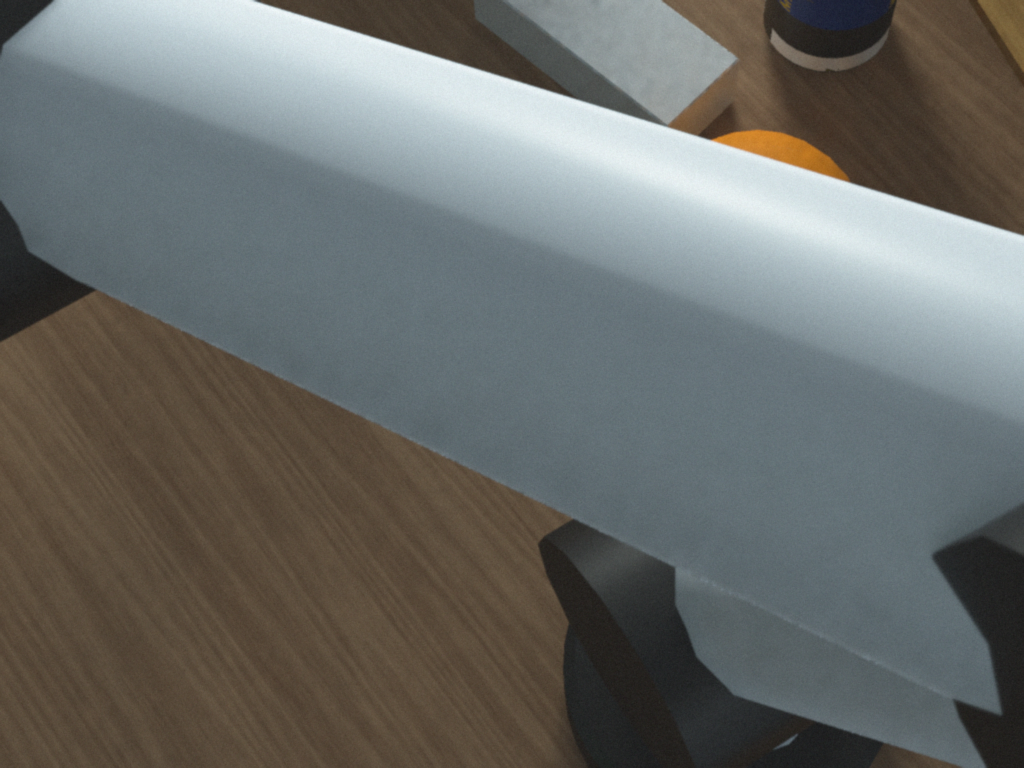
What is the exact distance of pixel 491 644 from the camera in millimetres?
658

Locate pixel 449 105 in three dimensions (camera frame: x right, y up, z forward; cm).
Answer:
(-1.1, 4.7, 30.5)

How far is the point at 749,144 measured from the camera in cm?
65.6

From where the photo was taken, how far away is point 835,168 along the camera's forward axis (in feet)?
2.164

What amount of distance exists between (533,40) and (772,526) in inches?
20.22

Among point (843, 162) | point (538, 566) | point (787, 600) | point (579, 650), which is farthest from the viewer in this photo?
point (843, 162)

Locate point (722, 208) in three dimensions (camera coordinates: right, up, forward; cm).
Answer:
(3.2, 2.6, 26.9)

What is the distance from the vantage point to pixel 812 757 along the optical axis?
60.2 cm

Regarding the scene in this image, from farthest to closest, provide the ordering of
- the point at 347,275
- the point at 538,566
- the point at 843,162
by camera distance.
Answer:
the point at 843,162
the point at 538,566
the point at 347,275

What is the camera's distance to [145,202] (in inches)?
13.02

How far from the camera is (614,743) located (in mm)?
607

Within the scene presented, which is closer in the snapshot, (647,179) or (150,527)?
(647,179)

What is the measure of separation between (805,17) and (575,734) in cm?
29.9

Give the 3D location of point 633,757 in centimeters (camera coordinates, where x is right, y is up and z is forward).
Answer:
(4.1, -12.6, 60.5)

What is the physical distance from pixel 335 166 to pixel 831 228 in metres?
0.089

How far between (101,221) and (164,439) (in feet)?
1.191

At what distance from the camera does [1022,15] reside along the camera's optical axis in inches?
29.50

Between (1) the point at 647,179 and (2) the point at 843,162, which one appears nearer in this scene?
(1) the point at 647,179

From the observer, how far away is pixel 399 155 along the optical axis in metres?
0.300

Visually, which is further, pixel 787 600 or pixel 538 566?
pixel 538 566

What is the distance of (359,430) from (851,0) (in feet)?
0.835

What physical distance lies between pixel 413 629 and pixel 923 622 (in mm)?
434

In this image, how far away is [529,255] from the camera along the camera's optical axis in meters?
0.278
